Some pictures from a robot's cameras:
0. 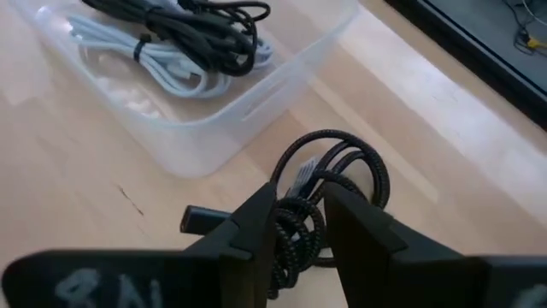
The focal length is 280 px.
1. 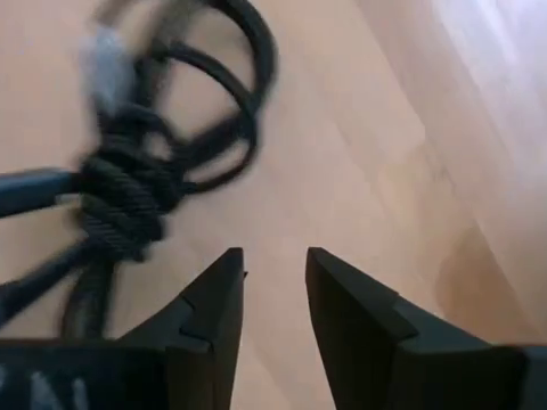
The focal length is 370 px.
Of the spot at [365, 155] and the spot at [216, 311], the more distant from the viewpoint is the spot at [365, 155].
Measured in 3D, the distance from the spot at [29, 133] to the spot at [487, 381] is 16 centimetres.
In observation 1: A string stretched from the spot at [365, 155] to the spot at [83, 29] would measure 15 centimetres.
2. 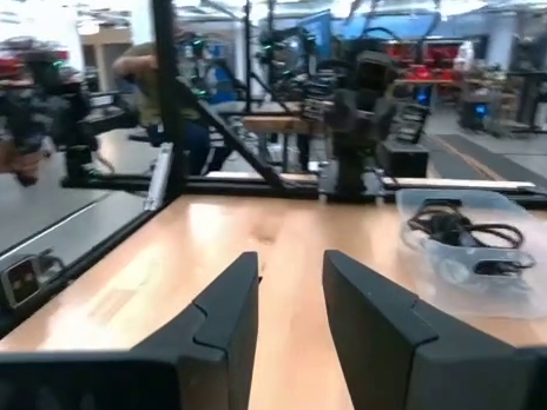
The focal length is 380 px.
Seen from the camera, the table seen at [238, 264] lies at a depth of 10 centimetres.
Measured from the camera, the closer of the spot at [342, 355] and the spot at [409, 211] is the spot at [342, 355].
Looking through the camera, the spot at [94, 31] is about 380 centimetres away.
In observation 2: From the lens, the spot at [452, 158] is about 355 centimetres away.
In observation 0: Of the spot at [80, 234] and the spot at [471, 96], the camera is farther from the spot at [471, 96].
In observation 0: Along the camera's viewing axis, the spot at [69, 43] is 20 centimetres out.
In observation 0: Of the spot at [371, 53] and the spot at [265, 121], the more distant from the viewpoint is the spot at [371, 53].
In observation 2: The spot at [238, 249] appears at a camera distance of 55 centimetres.
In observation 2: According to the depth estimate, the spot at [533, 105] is 450 centimetres from the camera.
